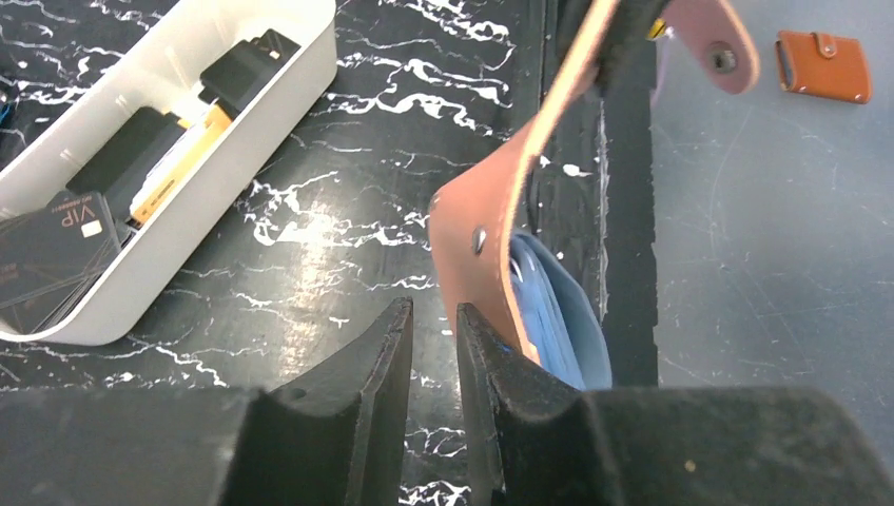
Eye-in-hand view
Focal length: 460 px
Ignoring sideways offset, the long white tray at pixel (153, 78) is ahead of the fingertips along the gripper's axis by 0.251 meters.
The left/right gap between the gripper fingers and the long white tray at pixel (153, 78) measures 0.221 meters to the left.
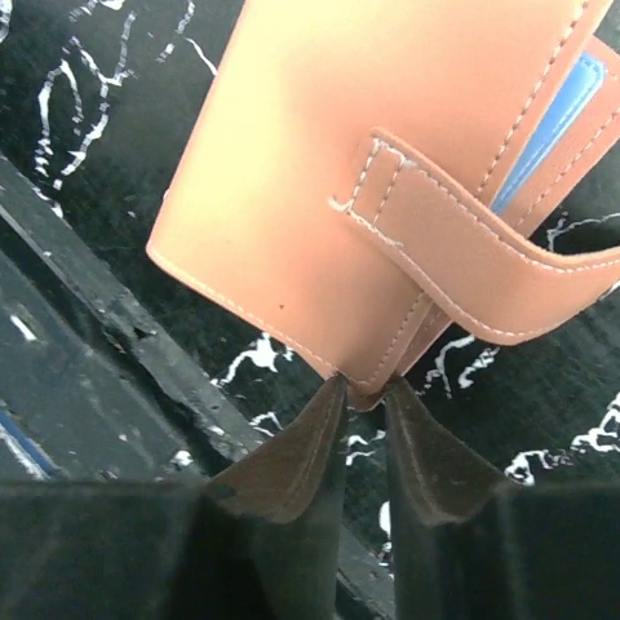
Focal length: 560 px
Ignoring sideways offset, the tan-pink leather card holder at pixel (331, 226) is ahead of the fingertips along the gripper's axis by 0.014 meters.
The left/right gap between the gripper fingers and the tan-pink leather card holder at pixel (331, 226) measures 0.007 meters to the left.
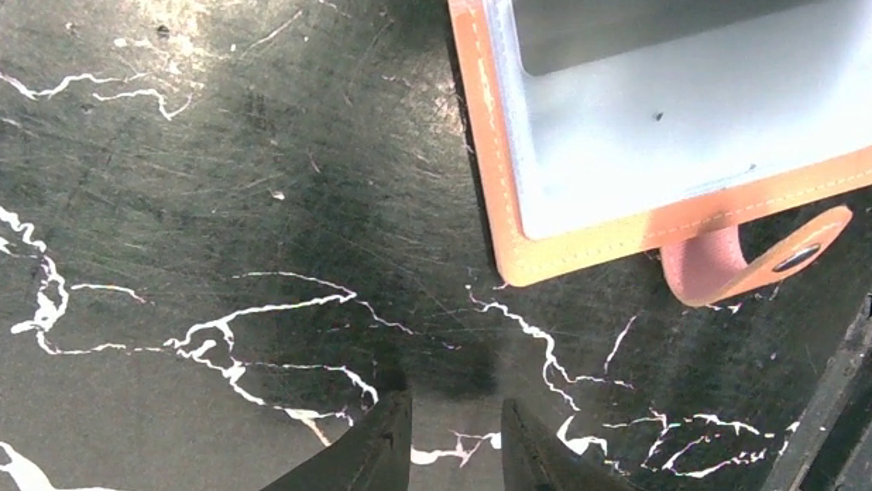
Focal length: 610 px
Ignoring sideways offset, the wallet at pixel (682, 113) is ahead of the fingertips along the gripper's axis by 0.038 meters.
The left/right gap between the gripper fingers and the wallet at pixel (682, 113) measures 0.050 meters to the right.
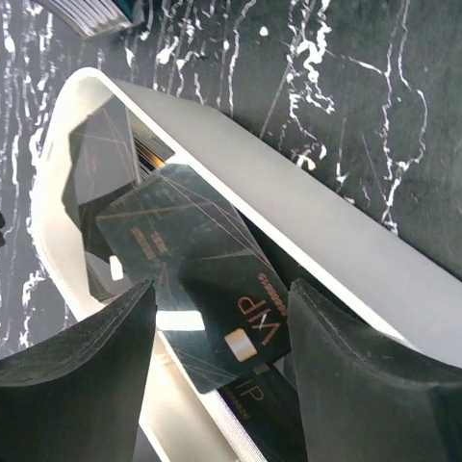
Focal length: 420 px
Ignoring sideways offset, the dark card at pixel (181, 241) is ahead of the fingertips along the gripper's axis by 0.011 meters.
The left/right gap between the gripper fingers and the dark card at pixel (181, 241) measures 0.013 meters to the left.
